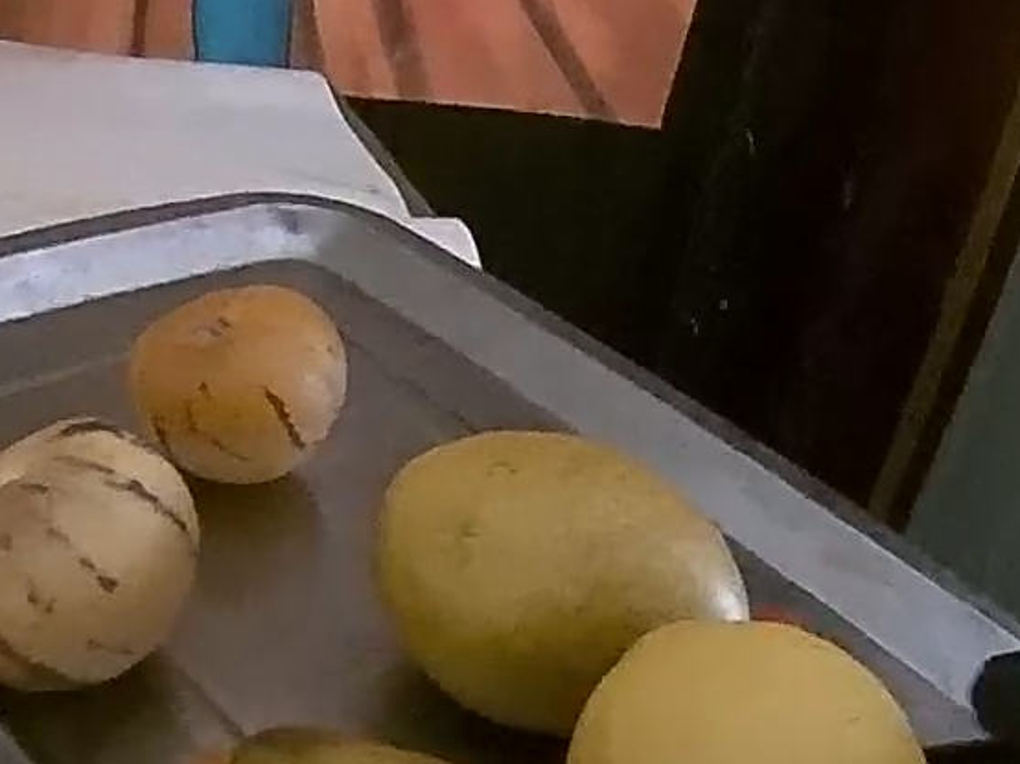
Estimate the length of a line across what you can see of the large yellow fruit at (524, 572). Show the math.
Actual span: about 5.4 cm
Endpoints: (409, 649), (664, 481)
Span in the image = sqrt((664 - 409)^2 + (649 - 481)^2) = 305 px
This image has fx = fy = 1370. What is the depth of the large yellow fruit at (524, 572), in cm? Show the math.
Distance = focal length * actual span / span in the image = 1370 * 5.4 / 305 = 24.3 cm
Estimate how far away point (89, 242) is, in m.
0.368
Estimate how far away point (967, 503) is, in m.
0.889
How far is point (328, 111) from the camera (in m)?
0.575
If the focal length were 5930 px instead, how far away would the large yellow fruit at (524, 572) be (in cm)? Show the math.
Distance = focal length * actual span / span in the image = 5930 * 5.4 / 305 = 105.0 cm
